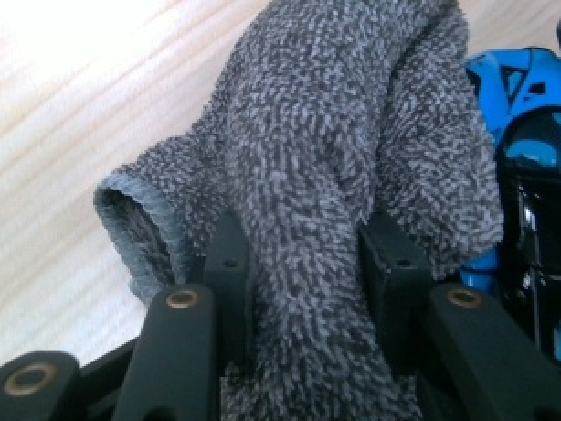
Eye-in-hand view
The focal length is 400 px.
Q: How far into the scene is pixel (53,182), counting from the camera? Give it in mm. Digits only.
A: 128
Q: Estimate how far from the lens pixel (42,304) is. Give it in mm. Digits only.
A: 114
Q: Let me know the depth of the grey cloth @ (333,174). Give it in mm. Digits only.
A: 82
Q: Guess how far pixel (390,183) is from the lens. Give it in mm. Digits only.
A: 93
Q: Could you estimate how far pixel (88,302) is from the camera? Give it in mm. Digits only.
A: 116
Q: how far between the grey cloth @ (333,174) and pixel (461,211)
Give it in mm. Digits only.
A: 29
